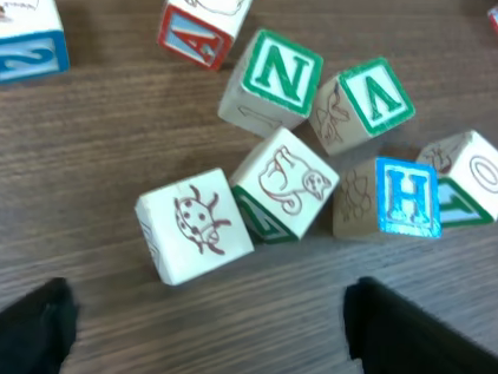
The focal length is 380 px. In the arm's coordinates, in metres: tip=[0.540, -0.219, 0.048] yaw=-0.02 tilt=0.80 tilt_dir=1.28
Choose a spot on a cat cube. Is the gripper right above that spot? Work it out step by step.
Cat cube: pixel (289, 179)
Going straight down, the gripper lands at: (174, 292)
Error right in the picture ≈ 0.034 m
Error up in the picture ≈ 0.040 m
Picture right, in the arm's axes = (cos(yaw), sin(yaw)) = (cos(-0.02), sin(-0.02)) = (1.000, -0.020)
Picture up, in the arm's axes = (-sin(yaw), cos(yaw)) = (0.020, 1.000)
Move = error right × picture right + error up × picture up = 0.034 × (1.000, -0.020) + 0.040 × (0.020, 1.000) = (0.035, 0.039) m
Target = tip + move = (0.540, -0.219) + (0.035, 0.039) = (0.575, -0.180) m
Distance to move = √(0.035² + 0.039²) = 0.052 m
Lined up (within 0.02 m)? 0.052 ≥ 0.02, so no
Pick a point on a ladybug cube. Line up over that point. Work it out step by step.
Ladybug cube: pixel (195, 227)
Going straight down, the gripper lands at: (174, 292)
Error right in the picture ≈ 0.001 m
Error up in the picture ≈ 0.021 m
Picture right, in the arm's axes = (cos(yaw), sin(yaw)) = (cos(-0.02), sin(-0.02)) = (1.000, -0.020)
Picture up, in the arm's axes = (-sin(yaw), cos(yaw)) = (0.020, 1.000)
Move = error right × picture right + error up × picture up = 0.001 × (1.000, -0.020) + 0.021 × (0.020, 1.000) = (0.001, 0.021) m
Target = tip + move = (0.540, -0.219) + (0.001, 0.021) = (0.541, -0.198) m
Distance to move = √(0.001² + 0.021²) = 0.021 m
Already lined up (within 0.02 m)? 0.021 ≥ 0.02, so no
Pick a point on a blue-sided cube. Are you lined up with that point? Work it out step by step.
Blue-sided cube: pixel (14, 17)
Going straight down, the gripper lands at: (174, 292)
Error right in the picture ≈ -0.063 m
Error up in the picture ≈ 0.087 m
Picture right, in the arm's axes = (cos(yaw), sin(yaw)) = (cos(-0.02), sin(-0.02)) = (1.000, -0.020)
Picture up, in the arm's axes = (-sin(yaw), cos(yaw)) = (0.020, 1.000)
Move = error right × picture right + error up × picture up = -0.063 × (1.000, -0.020) + 0.087 × (0.020, 1.000) = (-0.061, 0.088) m
Target = tip + move = (0.540, -0.219) + (-0.061, 0.088) = (0.479, -0.131) m
Distance to move = √((-0.061)² + 0.088²) = 0.107 m
Lined up (within 0.02 m)? 0.107 ≥ 0.02, so no
